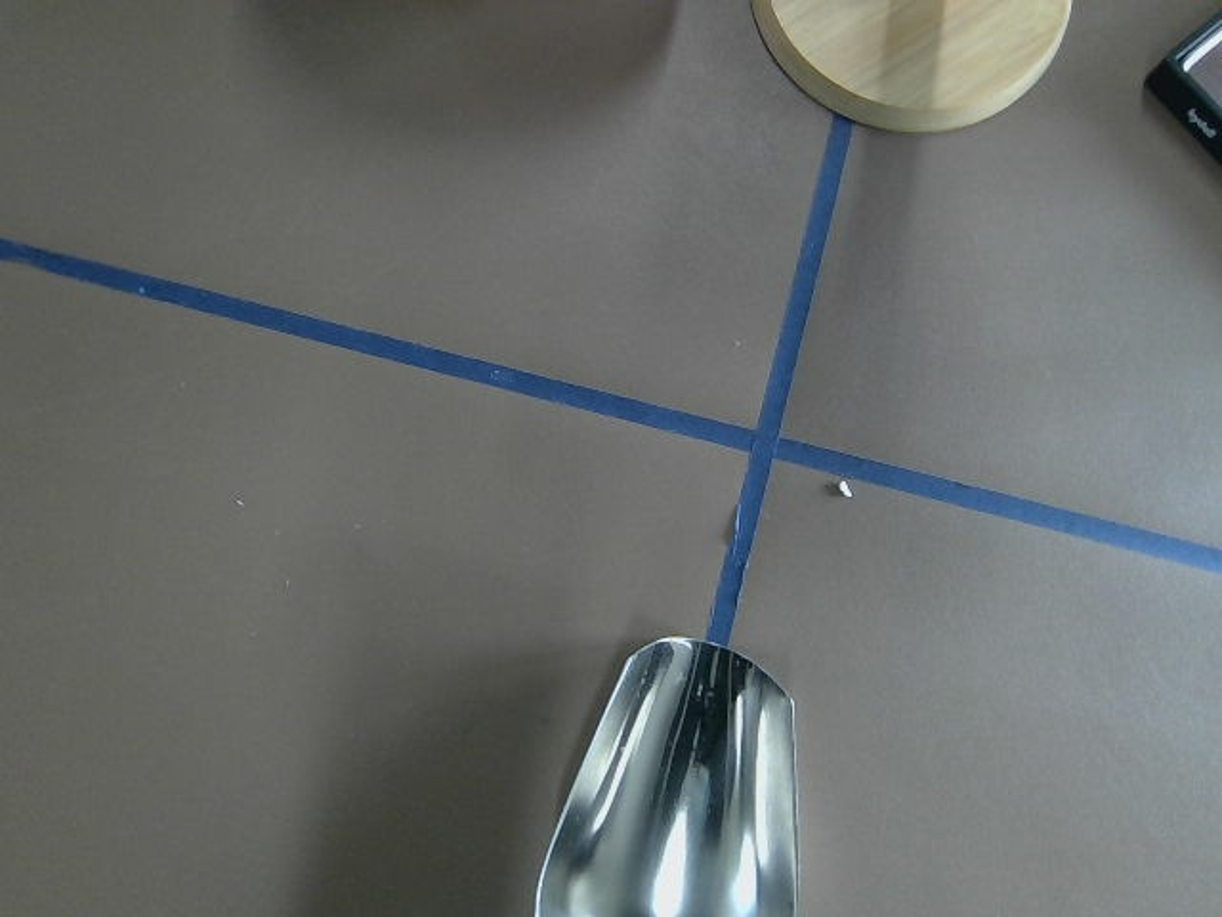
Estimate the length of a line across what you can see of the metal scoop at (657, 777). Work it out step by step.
Physical span ~ 8.7 cm
Edge pixels: (577, 777), (793, 777)
Span in pixels = 793 - 577 = 216 px
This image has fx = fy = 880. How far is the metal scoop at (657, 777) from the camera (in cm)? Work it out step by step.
Depth = focal length * physical span / span in pixels = 880 * 8.7 / 216 = 35.4 cm
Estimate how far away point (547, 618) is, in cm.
37.8
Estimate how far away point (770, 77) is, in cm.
41.3
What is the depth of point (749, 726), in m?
0.358
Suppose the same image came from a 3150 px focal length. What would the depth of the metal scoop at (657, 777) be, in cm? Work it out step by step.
Depth = focal length * physical span / span in pixels = 3150 * 8.7 / 216 = 126.9 cm
